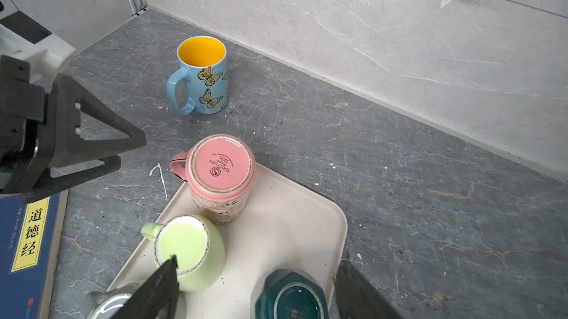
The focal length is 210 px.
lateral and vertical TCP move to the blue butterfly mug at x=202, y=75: left by 4.0 inches / up by 1.1 inches
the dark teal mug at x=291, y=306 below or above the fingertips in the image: below
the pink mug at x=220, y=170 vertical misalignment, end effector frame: down by 2.0 inches
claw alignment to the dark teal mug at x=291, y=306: right by 1.1 inches / down by 4.9 inches
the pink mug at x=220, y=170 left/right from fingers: left by 1.9 inches
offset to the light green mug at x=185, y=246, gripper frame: left by 3.1 inches / down by 3.9 inches / forward by 3.7 inches
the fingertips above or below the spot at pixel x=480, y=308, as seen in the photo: above
